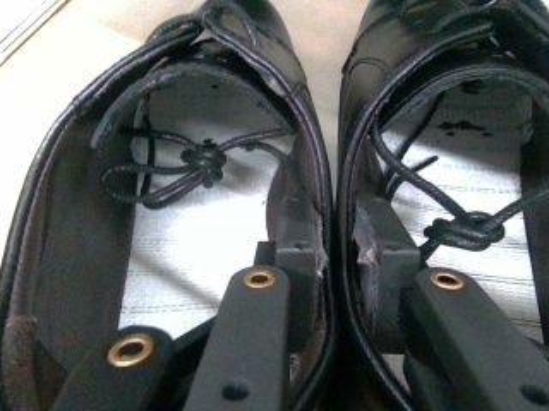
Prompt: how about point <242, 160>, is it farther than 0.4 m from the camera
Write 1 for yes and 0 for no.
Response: 0

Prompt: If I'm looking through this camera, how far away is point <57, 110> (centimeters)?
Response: Looks like 28.1 cm.

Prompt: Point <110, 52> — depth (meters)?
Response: It's roughly 0.296 m from the lens.

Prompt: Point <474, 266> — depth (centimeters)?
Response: It's roughly 19.4 cm from the lens.

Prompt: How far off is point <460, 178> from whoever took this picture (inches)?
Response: Somewhere near 8.2 in.

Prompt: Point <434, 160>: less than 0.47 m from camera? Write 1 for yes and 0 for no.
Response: 1

